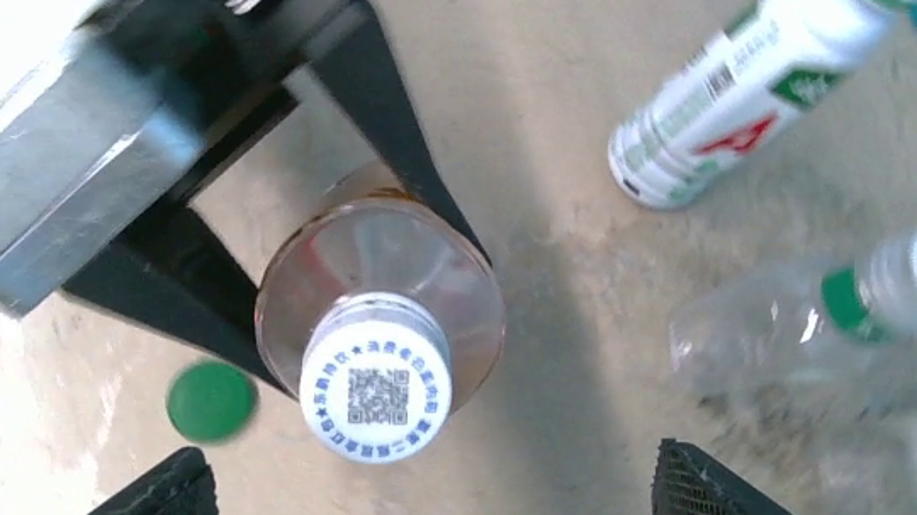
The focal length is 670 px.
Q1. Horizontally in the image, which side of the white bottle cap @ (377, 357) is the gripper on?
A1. Right.

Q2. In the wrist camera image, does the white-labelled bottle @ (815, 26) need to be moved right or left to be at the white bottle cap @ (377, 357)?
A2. Left.

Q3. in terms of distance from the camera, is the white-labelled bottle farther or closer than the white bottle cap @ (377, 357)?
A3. Farther.

